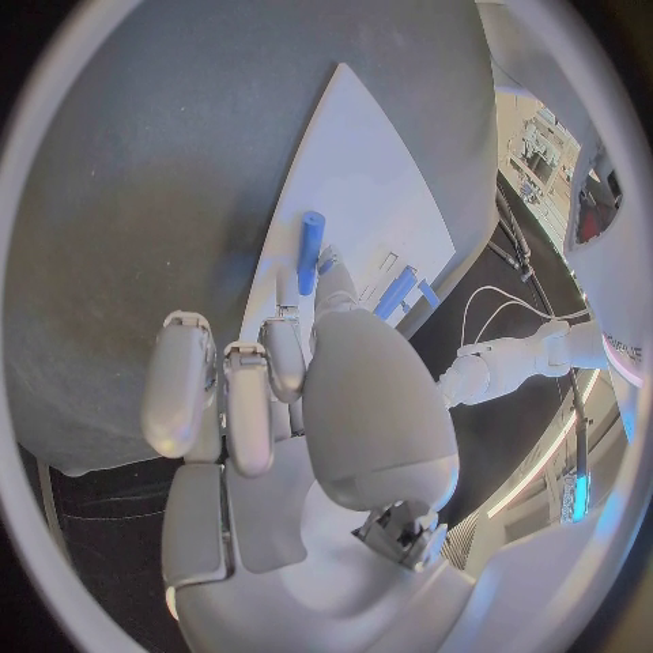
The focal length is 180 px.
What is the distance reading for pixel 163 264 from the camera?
0.08 metres

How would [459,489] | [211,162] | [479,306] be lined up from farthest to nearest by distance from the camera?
[459,489] > [479,306] > [211,162]

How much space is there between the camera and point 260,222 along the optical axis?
0.323ft

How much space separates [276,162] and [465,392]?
453 mm

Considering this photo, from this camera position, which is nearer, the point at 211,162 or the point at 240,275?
the point at 211,162

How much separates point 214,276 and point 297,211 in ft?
0.20

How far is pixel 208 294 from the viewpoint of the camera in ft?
0.36

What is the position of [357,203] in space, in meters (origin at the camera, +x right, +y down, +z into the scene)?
(0.027, -0.071, 0.120)

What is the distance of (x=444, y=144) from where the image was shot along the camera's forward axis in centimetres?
11.6

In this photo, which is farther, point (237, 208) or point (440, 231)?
point (440, 231)

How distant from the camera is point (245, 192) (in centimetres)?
8.2

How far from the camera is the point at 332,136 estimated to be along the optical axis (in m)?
0.08

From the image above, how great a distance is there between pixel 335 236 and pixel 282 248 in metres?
0.04

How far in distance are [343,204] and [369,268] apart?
74 millimetres

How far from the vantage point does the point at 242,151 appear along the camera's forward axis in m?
0.07

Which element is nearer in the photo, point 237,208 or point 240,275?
point 237,208

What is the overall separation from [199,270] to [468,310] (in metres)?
0.86

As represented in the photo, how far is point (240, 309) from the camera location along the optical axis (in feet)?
0.44

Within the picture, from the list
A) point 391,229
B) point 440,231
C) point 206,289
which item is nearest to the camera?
point 206,289

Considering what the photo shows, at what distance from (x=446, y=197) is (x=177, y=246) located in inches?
10.63

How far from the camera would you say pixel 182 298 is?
0.326 feet

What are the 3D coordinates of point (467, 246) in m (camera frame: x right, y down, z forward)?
(0.369, -0.158, 0.356)

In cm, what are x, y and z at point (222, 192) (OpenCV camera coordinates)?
(-4.8, -5.3, 7.4)
